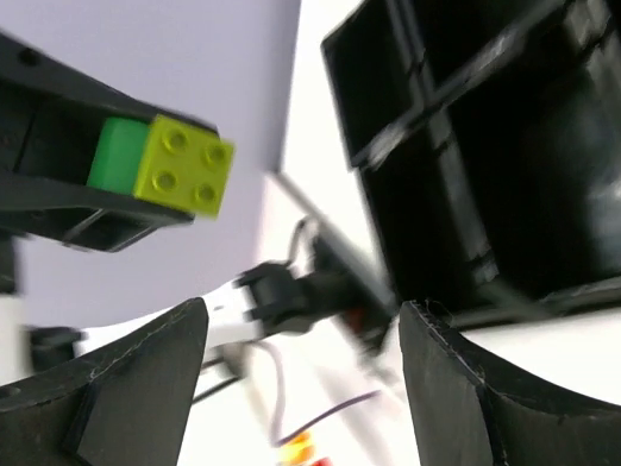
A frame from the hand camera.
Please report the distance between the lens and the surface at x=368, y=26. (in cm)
The camera is 49.1 cm from the surface at x=368, y=26.
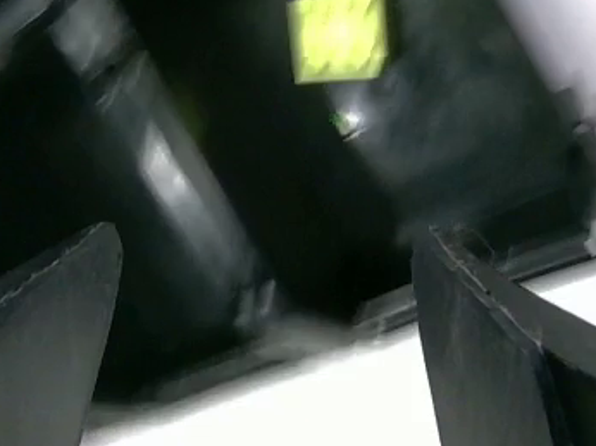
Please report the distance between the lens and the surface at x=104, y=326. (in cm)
The camera is 14.3 cm from the surface at x=104, y=326.
